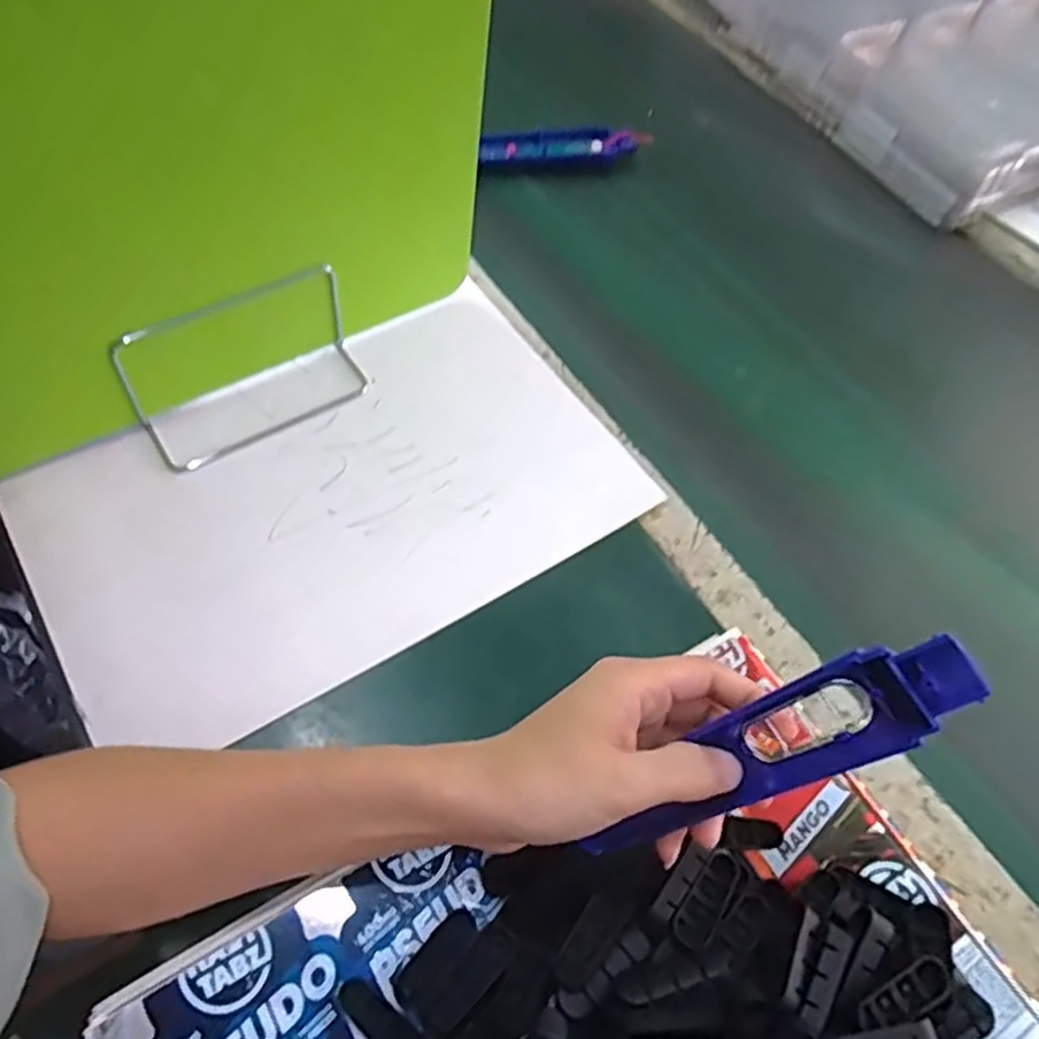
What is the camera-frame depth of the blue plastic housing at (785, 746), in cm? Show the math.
Edge pixels: (581, 842), (987, 698)
Real size parallel to the image plane: about 17.8 cm
Apparent size = sqrt((987 - 581)^2 + (842 - 698)^2) = 431 px
Focal length: about 750 px
Depth = focal length * real size / apparent size = 750 * 17.8 / 431 = 31.0 cm
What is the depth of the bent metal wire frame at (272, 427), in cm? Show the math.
Edge pixels: (131, 410), (344, 334)
Real size parallel to the image plane: about 14.6 cm
Apparent size = sqrt((344 - 131)^2 + (410 - 334)^2) = 226 px
Depth = focal length * real size / apparent size = 750 * 14.6 / 226 = 48.5 cm
